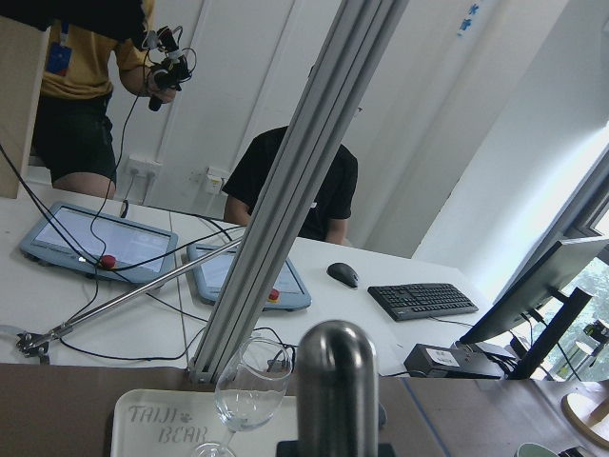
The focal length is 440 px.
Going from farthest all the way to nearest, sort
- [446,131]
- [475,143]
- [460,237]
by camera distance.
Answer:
[460,237], [446,131], [475,143]

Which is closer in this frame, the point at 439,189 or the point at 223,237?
the point at 223,237

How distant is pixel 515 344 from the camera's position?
138.9 cm

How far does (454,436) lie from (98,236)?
85.8 cm

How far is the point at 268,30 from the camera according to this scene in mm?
2293

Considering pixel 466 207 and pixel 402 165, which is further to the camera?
pixel 402 165

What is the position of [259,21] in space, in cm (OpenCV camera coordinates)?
(-23.3, -106.8, 225.3)

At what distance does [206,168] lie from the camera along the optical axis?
8.556 ft

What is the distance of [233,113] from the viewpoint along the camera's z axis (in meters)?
2.479

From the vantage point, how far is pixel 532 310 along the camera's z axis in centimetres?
118.9

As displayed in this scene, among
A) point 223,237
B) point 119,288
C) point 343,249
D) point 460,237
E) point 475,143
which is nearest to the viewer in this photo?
point 119,288

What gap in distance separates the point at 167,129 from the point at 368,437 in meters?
2.475

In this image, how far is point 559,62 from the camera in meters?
2.102

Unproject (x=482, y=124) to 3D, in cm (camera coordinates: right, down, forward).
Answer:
(89.6, -53.9, 223.0)

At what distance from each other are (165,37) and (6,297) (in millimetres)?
651

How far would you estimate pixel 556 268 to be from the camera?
3.278 ft

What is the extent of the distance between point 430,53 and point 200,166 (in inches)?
57.88

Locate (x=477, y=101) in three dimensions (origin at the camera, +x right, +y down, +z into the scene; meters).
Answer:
(0.882, -0.665, 2.267)

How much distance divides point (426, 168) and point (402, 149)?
0.216 m

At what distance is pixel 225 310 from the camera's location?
24.53 inches

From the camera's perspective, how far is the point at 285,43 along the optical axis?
2.345 metres

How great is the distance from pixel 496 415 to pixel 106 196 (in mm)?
1121

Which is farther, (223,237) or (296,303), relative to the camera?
(223,237)
